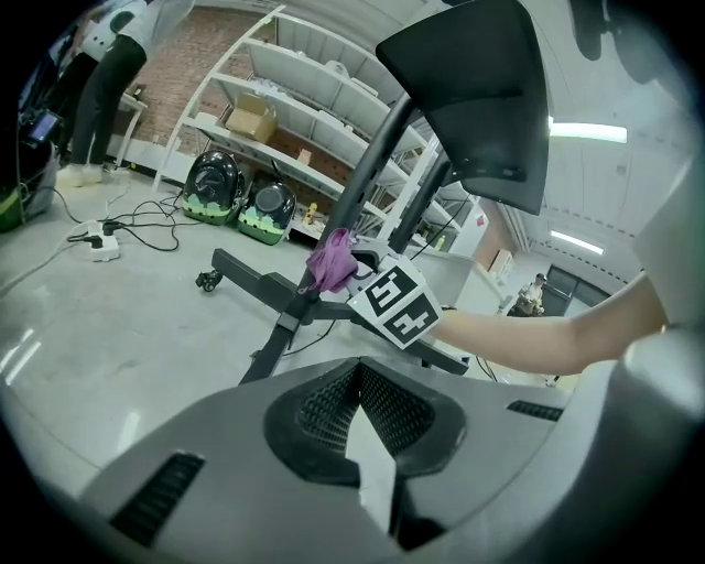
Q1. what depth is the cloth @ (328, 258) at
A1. about 25.8 cm

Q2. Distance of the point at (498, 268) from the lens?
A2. about 331.7 cm

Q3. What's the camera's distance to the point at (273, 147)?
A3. about 140.1 cm

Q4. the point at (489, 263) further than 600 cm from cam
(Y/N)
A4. N

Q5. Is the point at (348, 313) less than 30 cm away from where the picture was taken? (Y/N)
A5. N

